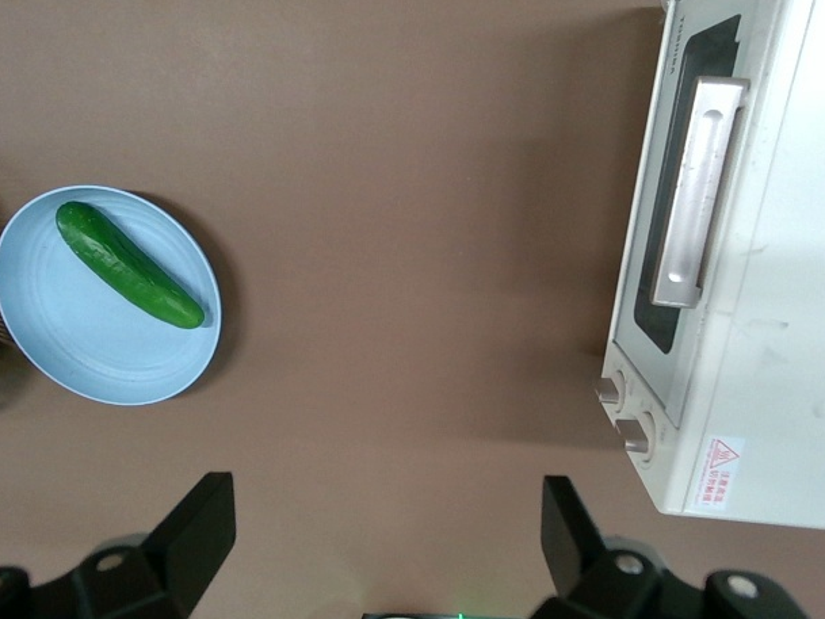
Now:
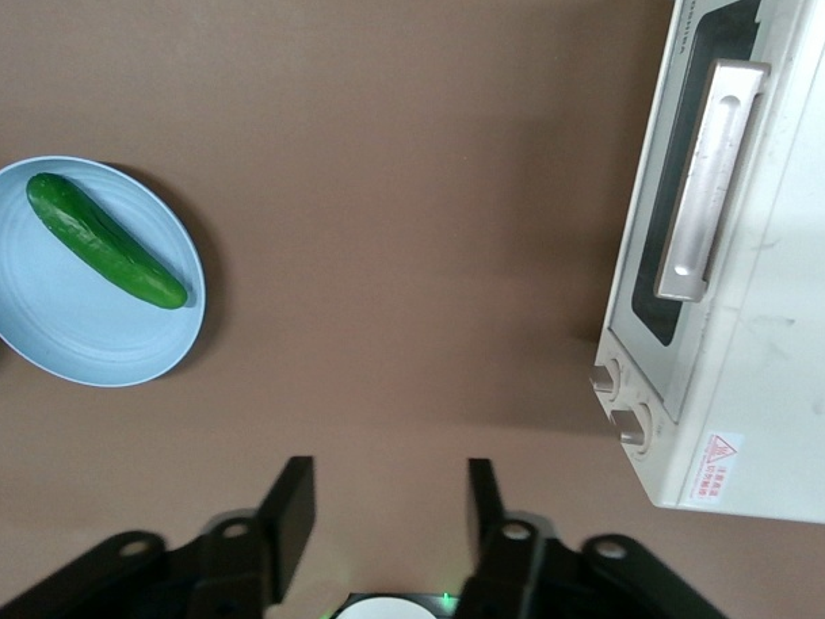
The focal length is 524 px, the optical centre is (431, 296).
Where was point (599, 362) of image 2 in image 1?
[605, 374]
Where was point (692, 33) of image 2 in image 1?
[681, 54]
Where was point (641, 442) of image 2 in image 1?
[645, 449]
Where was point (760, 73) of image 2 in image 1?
[740, 88]
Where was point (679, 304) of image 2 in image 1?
[676, 312]
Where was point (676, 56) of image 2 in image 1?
[667, 76]
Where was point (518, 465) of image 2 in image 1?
[529, 481]
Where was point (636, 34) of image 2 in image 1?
[629, 57]
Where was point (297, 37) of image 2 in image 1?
[307, 69]
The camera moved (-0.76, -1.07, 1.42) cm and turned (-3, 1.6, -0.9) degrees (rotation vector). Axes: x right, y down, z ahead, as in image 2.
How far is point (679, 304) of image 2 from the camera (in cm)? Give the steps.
In image 1: (676, 312)
Lens distortion: small
With the camera's turn undone = (676, 312) rotated by (3, -1.6, 0.9) degrees = (658, 288)
Parallax in x = 658 - 679 = -21 px
Pixels from centre = 658 - 431 = 227 px
Depth = (focal length * move right - pixels from centre * move ahead) / parallax = (524 * (-0.76) - 227 * 1.42) / (-21) = (-398.24 - 322.34) / (-21) = -720.58 / (-21) = 34.3 cm
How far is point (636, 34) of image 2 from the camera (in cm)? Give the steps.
In image 1: (629, 57)
Lens distortion: small
With the camera's turn undone = (629, 57) rotated by (3, -1.6, 0.9) degrees = (621, 29)
Parallax in x = 621 - 636 = -15 px
Pixels from centre = 621 - 431 = 190 px
Depth = (focal length * move right - pixels from centre * move ahead) / parallax = (524 * (-0.76) - 190 * 1.42) / (-15) = (-398.24 - 269.8) / (-15) = -668.04 / (-15) = 44.5 cm
